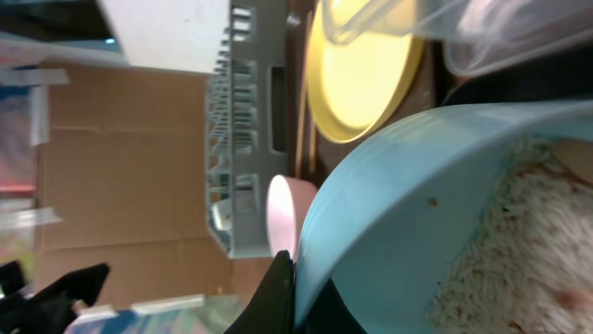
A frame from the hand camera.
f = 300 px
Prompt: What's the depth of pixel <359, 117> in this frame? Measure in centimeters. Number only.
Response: 29.6

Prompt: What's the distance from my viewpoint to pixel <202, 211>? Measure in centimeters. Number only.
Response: 108.5

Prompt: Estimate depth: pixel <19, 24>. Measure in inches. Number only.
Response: 36.1

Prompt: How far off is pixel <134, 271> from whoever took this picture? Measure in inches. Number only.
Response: 39.3

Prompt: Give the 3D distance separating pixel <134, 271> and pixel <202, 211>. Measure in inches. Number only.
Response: 11.3

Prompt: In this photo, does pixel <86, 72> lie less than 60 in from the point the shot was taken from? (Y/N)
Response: Y

